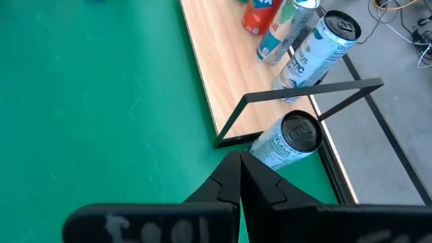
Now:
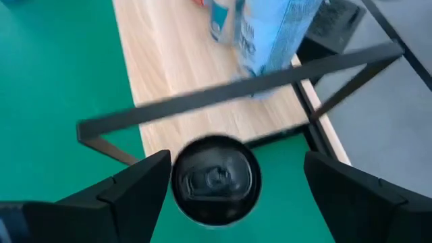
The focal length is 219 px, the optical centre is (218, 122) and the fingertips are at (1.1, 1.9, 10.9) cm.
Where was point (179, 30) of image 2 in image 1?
[235, 47]
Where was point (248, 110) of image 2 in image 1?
[281, 107]
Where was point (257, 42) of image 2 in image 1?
[306, 67]
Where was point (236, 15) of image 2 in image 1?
[283, 45]
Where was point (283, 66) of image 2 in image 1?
[314, 82]
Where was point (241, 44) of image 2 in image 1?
[293, 66]
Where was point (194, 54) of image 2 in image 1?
[246, 65]
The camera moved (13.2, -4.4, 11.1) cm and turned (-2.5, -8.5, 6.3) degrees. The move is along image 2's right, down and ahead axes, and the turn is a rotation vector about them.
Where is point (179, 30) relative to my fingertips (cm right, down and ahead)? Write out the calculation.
Same point in image 1: (235, 47)
Lens distortion: small
Without the rotation = (235, 47) rotated by (2.5, 8.5, -6.3) degrees = (260, 31)
Parallax in x = 260 - 179 = 81 px
Pixels from centre = 260 - 218 = 42 px
Depth = (focal length * move right - pixels from centre * move ahead) / parallax = (219 * 13.2 - 42 * 11.1) / 81 = (2890.8 - 466.2) / 81 = 2424.6 / 81 = 29.9 cm
Right of the camera ~ -5.3 cm
Down from the camera ~ -12.8 cm
Offset = (right, down, depth) - fingertips = (-5.3, -12.8, 29.9) - (1.1, 1.9, 10.9) = (-6.4, -14.7, 19.0) cm
Is that point where the fingertips would close? no
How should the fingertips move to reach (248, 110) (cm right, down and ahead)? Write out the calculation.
Same point in image 1: (281, 107)
Lens distortion: small
Without the rotation = (281, 107) rotated by (2.5, 8.5, -6.3) degrees = (316, 87)
Parallax in x = 316 - 248 = 68 px
Pixels from centre = 316 - 218 = 98 px
Depth = (focal length * move right - pixels from centre * move ahead) / parallax = (219 * 13.2 - 98 * 11.1) / 68 = (2890.8 - 1087.8) / 68 = 1803 / 68 = 26.5 cm
Right of the camera = (x - centre x) * depth / focal length = (248 - 218) * 26.5 / 219 = 3.6 cm
Down from the camera = (y - centre y) * depth / focal length = (110 - 122) * 26.5 / 219 = -1.5 cm
Offset = (right, down, depth) - fingertips = (3.6, -1.5, 26.5) - (1.1, 1.9, 10.9) = (2.5, -3.4, 15.6) cm
Is that point where the fingertips would close? no
